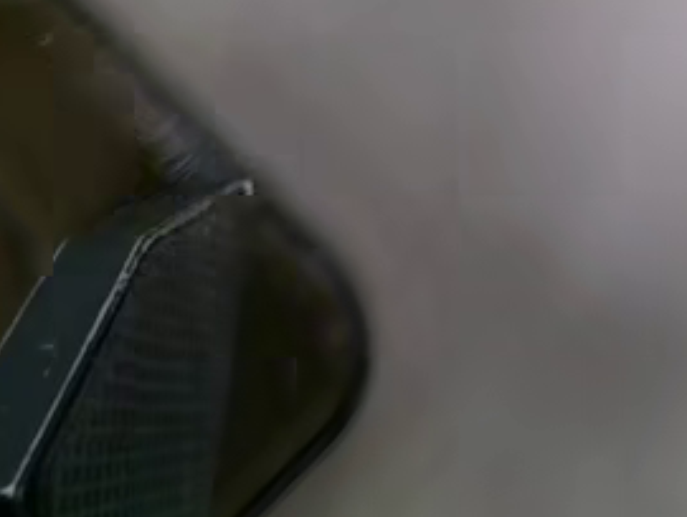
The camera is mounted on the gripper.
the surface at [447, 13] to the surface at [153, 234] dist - 60 mm
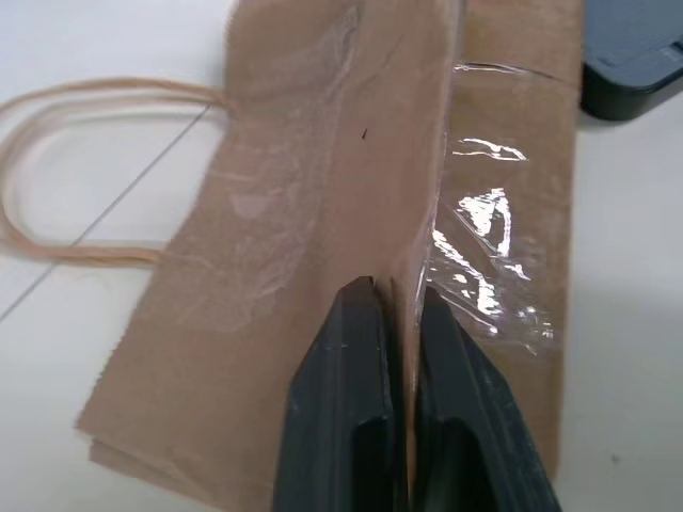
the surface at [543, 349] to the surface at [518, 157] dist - 58 mm
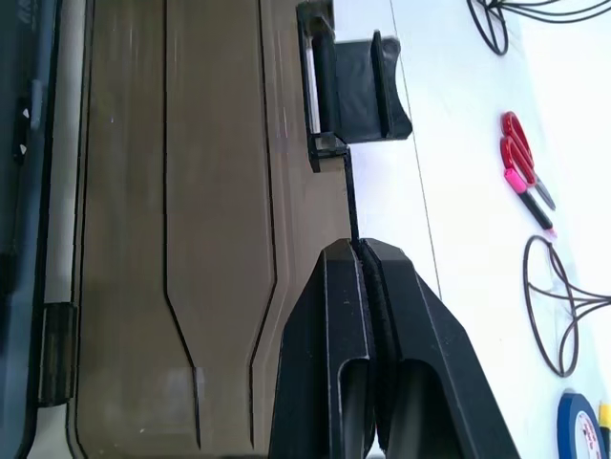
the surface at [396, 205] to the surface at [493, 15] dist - 436 mm
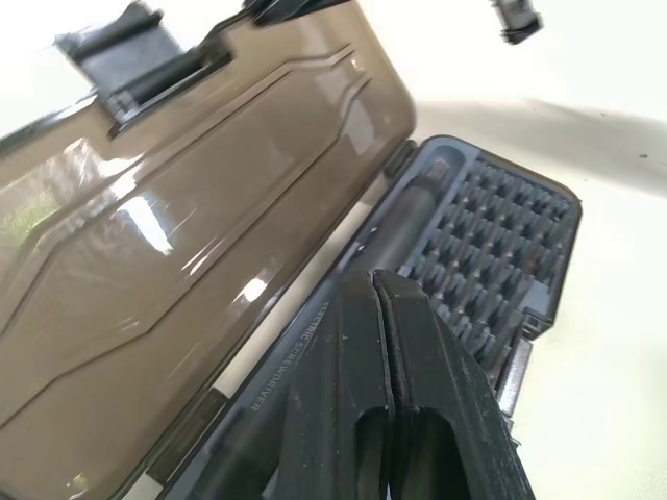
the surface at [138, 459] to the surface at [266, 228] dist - 103 mm
